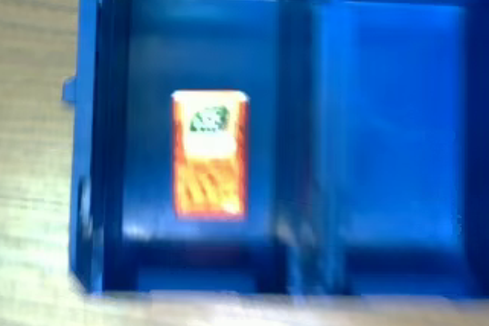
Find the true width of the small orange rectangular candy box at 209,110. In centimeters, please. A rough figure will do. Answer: 3
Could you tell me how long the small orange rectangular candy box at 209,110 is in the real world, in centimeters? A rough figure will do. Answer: 6
